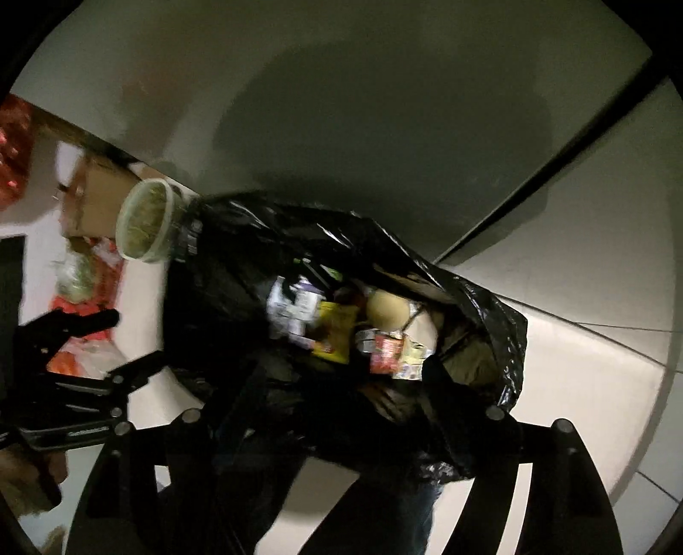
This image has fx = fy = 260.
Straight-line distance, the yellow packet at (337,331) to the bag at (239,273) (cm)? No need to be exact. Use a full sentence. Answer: The yellow packet at (337,331) and the bag at (239,273) are 24 cm apart.
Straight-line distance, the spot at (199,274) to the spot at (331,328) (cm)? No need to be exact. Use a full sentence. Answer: The spot at (199,274) and the spot at (331,328) are 29 cm apart.
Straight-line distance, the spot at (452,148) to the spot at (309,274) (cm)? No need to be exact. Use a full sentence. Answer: The spot at (452,148) and the spot at (309,274) are 45 cm apart.
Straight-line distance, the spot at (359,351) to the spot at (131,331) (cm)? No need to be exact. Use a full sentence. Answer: The spot at (359,351) and the spot at (131,331) are 84 cm apart.
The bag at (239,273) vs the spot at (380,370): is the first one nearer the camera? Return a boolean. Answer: True
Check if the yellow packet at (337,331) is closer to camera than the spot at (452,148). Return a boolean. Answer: False
